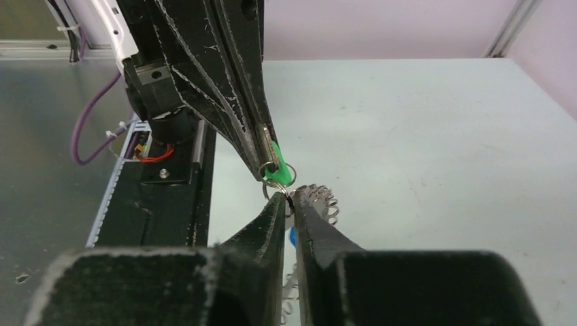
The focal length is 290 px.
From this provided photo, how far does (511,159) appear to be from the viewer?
50.4 cm

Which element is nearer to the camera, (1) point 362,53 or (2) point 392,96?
(2) point 392,96

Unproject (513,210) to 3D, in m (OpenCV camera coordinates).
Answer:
(0.336, 0.071, 0.438)

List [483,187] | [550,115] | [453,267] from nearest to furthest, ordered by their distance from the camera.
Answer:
[453,267]
[483,187]
[550,115]

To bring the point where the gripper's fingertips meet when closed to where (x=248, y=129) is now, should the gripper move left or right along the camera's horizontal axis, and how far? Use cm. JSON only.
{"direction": "left", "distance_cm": 2.0}

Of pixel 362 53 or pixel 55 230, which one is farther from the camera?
pixel 362 53

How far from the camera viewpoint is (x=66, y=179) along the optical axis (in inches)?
17.37

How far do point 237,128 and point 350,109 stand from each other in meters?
0.460

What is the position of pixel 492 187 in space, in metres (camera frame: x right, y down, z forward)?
(0.324, 0.038, 0.465)

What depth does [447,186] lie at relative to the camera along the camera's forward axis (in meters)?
0.462

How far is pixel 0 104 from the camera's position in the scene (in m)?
0.541

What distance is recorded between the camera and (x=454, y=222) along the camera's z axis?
16.60 inches

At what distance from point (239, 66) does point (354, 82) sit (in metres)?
0.535

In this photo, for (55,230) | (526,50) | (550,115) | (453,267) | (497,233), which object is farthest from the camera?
(526,50)

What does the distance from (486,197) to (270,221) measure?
1.547 ft

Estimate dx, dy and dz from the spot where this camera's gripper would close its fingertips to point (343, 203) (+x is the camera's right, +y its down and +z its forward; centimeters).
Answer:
(7.8, 4.1, 28.6)

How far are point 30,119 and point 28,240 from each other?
0.859ft

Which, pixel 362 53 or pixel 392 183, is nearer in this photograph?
pixel 392 183

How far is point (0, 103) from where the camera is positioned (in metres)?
0.543

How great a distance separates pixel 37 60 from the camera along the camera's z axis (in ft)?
2.081

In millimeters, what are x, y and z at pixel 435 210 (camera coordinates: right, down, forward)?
(215, 70, 434)

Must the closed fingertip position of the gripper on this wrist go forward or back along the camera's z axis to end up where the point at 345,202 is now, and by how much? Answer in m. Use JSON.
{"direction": "forward", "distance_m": 0.287}

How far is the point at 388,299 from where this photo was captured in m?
0.031

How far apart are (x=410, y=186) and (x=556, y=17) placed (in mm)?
532

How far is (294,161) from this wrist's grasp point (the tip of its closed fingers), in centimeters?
33.5

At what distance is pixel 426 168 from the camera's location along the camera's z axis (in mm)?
485

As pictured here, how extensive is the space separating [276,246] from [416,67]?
2.321ft
